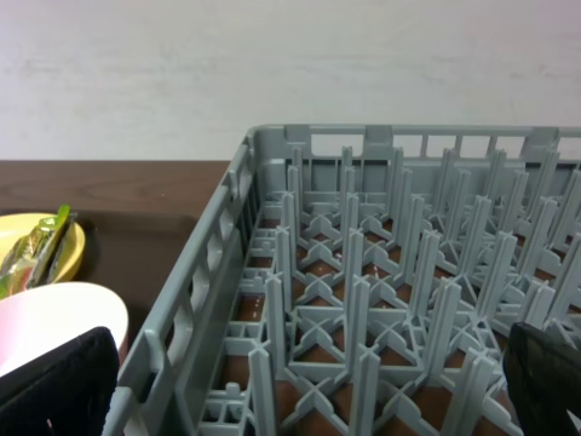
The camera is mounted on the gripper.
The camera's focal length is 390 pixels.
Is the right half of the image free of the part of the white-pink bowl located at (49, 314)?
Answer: yes
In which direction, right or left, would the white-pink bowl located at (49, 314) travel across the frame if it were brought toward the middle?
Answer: right
